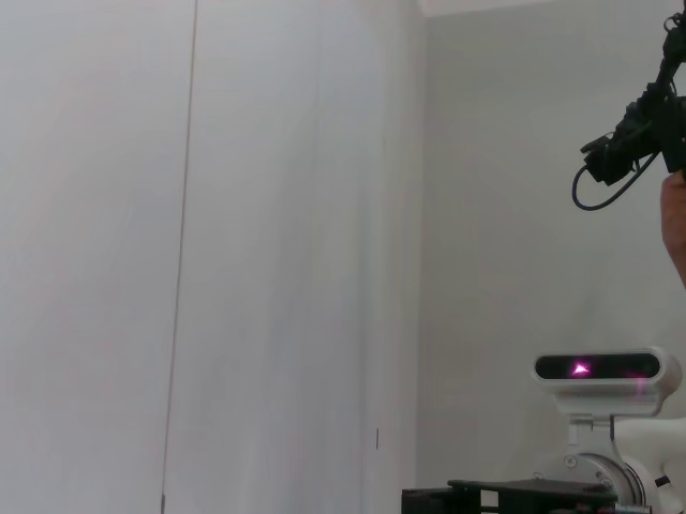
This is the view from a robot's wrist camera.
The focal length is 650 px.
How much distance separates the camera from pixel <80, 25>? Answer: Estimated at 56.4 cm.
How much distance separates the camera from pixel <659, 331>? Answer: Estimated at 156.3 cm.
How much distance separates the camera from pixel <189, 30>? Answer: Estimated at 72.2 cm.
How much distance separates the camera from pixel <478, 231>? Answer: Estimated at 173.8 cm.
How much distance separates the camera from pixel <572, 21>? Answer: Estimated at 173.5 cm.
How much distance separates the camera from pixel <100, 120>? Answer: Estimated at 58.5 cm.
